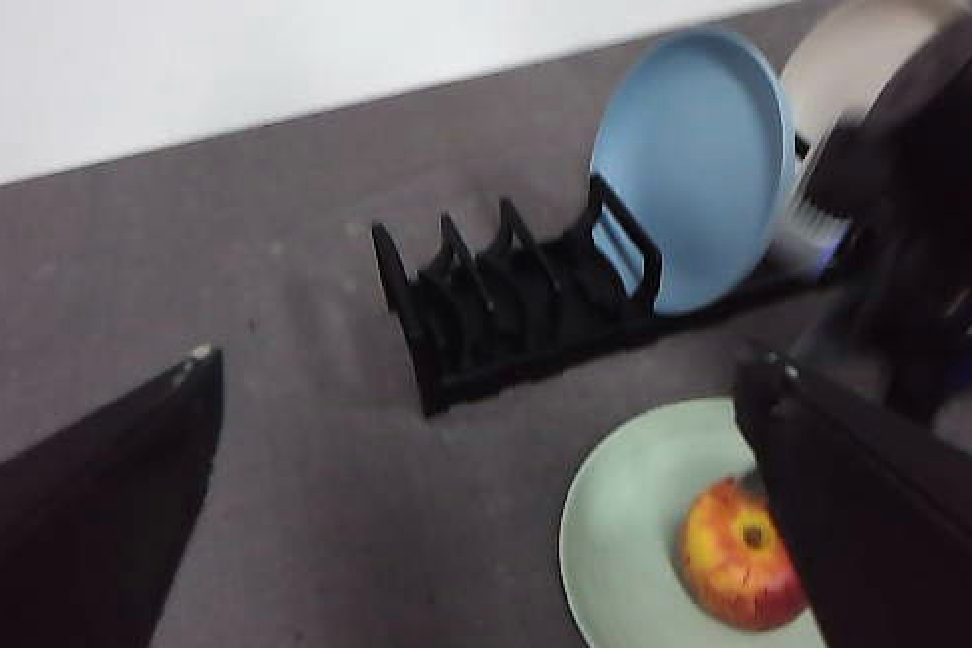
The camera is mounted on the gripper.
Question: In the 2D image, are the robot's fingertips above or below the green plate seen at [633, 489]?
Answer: above

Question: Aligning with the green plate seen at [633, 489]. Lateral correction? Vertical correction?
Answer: right 3.5 in, down 11.1 in

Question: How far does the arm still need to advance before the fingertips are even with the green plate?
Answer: approximately 12.9 in

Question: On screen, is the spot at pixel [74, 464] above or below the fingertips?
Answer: below

